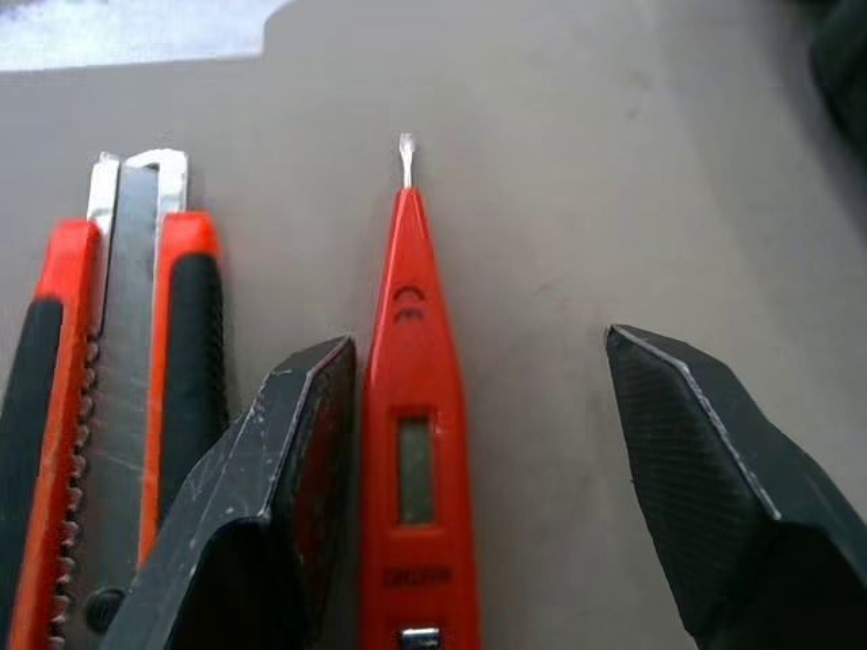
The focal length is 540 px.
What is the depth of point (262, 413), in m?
0.073
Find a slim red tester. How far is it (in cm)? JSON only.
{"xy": [411, 447], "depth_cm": 8.2}
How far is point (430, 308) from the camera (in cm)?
10.1
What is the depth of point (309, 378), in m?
0.081
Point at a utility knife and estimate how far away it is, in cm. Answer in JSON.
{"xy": [117, 406], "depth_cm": 9.1}
